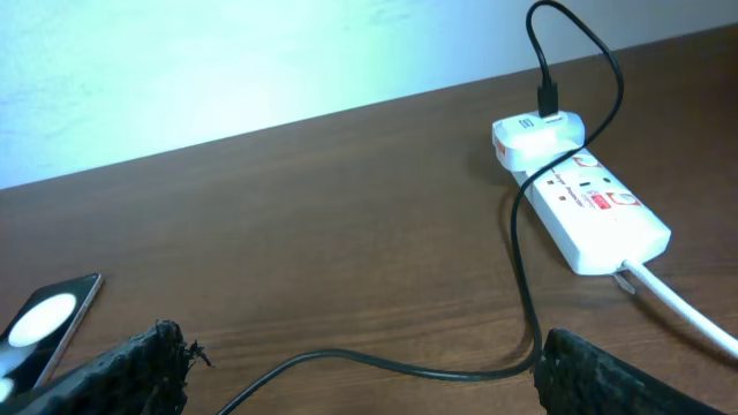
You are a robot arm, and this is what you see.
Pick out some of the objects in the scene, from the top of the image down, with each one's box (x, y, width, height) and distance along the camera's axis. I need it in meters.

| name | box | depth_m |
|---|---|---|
| white usb charger | [492, 112, 246, 247] | 0.256 |
| white power strip | [526, 149, 145, 127] | 0.260 |
| black smartphone | [0, 273, 103, 129] | 0.318 |

